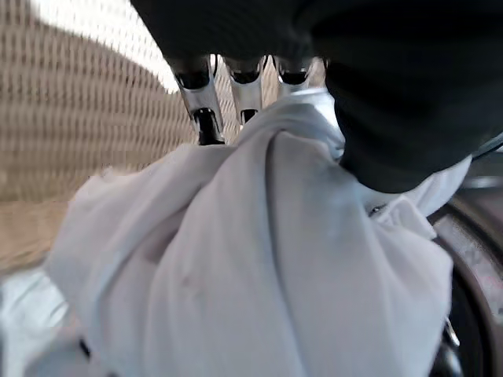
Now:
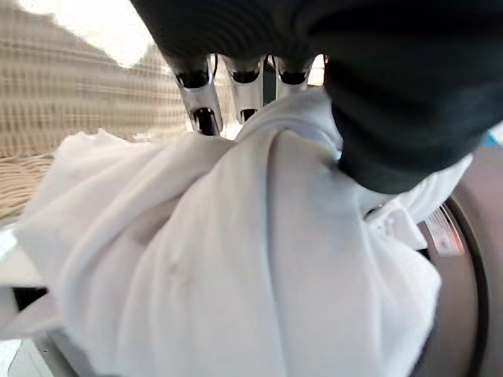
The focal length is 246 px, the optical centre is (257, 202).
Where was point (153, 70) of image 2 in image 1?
hidden
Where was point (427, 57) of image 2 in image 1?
on the gripper
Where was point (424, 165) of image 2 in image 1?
on the gripper
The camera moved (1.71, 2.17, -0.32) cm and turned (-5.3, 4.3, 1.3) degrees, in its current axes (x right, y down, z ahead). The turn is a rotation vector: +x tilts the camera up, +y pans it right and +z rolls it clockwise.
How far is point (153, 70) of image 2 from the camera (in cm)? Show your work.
Match in image 1: hidden, so can't triangulate
Depth by eye ≈ 29.6 cm
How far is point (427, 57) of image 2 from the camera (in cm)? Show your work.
Match in image 1: it moves with the camera, so can't triangulate
Depth by eye ≈ 4.5 cm
